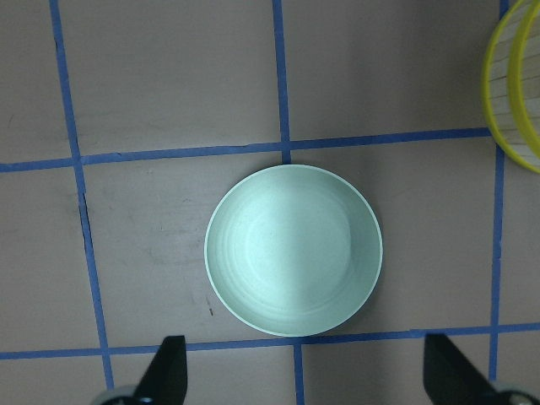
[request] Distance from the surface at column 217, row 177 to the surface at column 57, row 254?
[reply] ~21.6cm
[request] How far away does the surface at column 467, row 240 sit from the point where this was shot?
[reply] ~45.8cm
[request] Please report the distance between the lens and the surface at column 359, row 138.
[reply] ~44.1cm
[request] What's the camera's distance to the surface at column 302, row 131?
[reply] ~44.1cm
